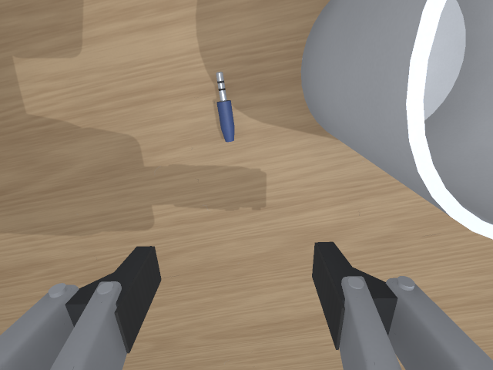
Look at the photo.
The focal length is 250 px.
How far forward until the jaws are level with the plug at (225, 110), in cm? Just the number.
4.9
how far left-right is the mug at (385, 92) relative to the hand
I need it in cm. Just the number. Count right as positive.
3.3
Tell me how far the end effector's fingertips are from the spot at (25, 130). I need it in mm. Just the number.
139
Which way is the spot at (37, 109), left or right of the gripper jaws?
left
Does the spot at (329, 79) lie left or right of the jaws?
right
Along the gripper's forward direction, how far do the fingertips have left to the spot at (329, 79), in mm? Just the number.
8
